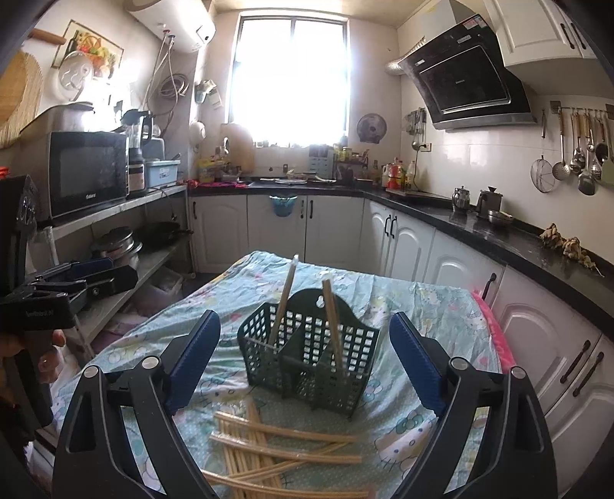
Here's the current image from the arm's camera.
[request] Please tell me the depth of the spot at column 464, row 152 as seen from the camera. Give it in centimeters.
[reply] 119.4 centimeters
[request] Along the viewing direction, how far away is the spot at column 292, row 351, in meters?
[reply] 0.306 meters
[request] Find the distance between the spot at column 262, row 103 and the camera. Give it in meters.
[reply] 1.838 meters
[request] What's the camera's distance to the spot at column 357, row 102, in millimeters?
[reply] 1858 millimeters
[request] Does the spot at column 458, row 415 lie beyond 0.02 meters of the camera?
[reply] Yes
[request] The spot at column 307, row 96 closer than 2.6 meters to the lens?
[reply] Yes
